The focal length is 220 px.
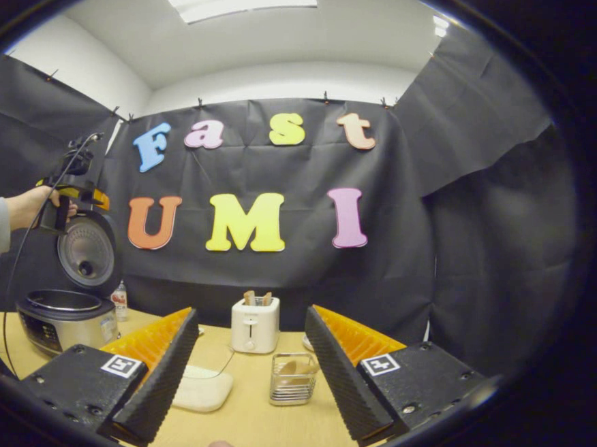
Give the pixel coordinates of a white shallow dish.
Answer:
[200,388]

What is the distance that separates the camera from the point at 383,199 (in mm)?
1052

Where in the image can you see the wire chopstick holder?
[293,379]

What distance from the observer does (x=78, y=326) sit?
21.3 centimetres

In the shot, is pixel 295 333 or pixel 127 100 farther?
pixel 127 100

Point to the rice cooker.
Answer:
[67, 319]

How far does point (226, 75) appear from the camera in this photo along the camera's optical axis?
5.410ft

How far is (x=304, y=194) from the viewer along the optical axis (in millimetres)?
1051

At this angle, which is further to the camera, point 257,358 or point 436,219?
point 436,219

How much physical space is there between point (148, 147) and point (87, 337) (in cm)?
124.2

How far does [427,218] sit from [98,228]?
1319 millimetres

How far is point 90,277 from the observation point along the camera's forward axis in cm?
37.5

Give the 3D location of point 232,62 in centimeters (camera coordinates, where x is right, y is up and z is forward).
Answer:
(-56.7, 198.6, 168.2)

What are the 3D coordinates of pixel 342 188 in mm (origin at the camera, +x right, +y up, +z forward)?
(220, 190, 1053)

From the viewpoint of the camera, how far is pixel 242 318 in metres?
0.54

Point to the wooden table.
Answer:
(248, 418)

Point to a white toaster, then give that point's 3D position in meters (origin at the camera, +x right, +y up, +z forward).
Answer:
(255, 324), at (-0.105, -0.313, 0.533)

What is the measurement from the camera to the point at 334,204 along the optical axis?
3.379ft

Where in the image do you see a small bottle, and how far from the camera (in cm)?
[120, 301], 55.9 cm

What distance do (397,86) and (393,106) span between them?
69.8cm

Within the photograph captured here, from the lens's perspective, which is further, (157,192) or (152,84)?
(152,84)

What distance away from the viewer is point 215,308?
0.84 meters

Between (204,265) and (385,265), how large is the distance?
32.74 inches
